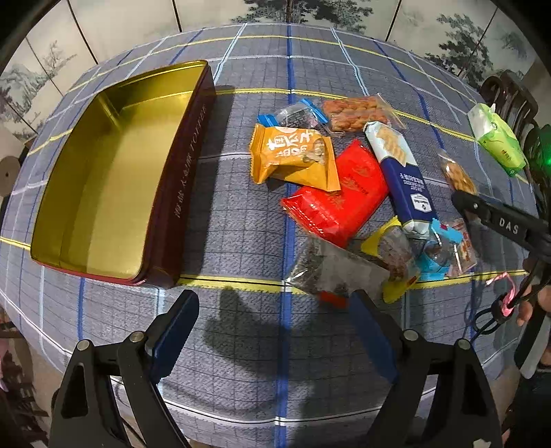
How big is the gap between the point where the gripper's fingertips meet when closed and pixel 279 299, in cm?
2.0

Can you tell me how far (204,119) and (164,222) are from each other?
0.120 m

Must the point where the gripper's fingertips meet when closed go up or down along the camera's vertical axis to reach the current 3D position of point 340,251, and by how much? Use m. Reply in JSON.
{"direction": "up", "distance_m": 0.024}

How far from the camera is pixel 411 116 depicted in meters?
0.214

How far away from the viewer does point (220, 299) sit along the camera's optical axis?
144mm

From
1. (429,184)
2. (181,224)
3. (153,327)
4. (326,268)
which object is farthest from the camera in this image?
(429,184)

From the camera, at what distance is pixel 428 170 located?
0.616 ft

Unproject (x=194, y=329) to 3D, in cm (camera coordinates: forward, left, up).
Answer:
(13.8, 6.0, -7.1)

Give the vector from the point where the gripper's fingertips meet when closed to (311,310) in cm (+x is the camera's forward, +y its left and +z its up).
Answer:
(1.5, -2.7, -2.0)

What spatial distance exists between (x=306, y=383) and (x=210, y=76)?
301 millimetres

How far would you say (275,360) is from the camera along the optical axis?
131mm

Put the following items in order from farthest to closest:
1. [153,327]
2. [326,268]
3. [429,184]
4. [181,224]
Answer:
1. [429,184]
2. [181,224]
3. [326,268]
4. [153,327]

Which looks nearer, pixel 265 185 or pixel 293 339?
pixel 293 339

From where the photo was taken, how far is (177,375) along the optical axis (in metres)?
0.124

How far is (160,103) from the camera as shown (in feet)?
0.685

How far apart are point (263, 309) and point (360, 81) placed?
31.7 centimetres

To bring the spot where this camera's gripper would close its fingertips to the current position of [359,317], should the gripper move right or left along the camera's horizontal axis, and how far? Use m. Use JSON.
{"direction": "right", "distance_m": 0.042}

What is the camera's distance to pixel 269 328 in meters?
0.139

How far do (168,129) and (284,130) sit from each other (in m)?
0.136

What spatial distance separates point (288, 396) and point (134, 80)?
368mm

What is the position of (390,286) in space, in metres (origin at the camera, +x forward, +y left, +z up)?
(0.144, -0.090, -0.040)

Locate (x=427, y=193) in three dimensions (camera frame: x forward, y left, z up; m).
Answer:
(0.158, -0.142, 0.038)

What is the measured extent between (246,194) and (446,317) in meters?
0.220

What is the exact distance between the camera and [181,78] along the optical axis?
0.613 feet

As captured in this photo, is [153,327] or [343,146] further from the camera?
[343,146]

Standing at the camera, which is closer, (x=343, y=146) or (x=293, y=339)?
(x=293, y=339)

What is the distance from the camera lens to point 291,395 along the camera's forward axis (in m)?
0.122
